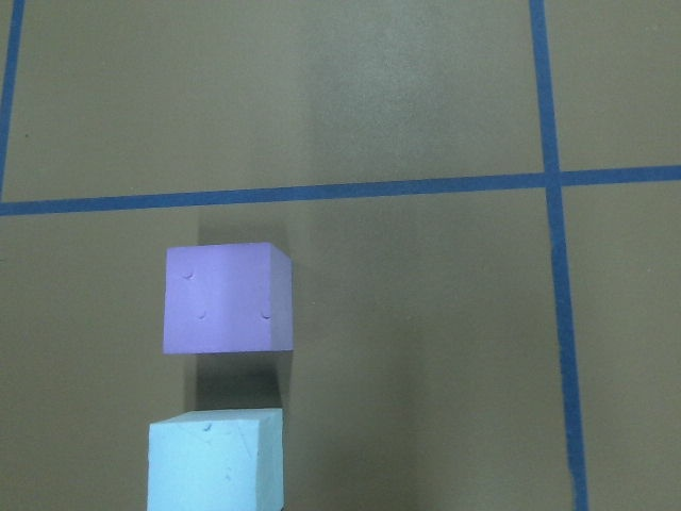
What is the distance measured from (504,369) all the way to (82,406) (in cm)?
28.0

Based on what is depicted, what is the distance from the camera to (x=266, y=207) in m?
0.34

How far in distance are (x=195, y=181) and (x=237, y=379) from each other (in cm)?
14.2

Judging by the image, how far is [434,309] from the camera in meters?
0.32

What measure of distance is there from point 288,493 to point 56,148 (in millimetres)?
298

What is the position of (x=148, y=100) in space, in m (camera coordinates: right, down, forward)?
(-0.144, -0.115, 0.367)

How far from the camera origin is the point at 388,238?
329 millimetres

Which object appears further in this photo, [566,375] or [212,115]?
[212,115]

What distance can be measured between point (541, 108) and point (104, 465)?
14.86 inches

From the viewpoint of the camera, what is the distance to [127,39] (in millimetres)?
378

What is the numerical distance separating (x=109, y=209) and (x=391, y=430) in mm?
250

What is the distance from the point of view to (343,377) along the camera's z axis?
0.32 metres

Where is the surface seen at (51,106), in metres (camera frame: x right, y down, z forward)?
(-0.222, -0.112, 0.375)

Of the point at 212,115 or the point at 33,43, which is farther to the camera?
the point at 33,43

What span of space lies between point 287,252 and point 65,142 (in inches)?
7.60

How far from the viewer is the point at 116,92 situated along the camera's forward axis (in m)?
0.37

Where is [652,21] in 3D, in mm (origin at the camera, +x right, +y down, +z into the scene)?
(215, -160, 336)

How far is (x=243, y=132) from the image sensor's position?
1.163 ft

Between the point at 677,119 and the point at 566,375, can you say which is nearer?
the point at 566,375

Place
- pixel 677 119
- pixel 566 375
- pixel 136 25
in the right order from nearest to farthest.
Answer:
pixel 566 375, pixel 677 119, pixel 136 25

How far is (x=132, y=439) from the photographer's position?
1.061ft

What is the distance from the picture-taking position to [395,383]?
1.024 feet

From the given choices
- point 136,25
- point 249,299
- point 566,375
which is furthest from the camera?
point 136,25
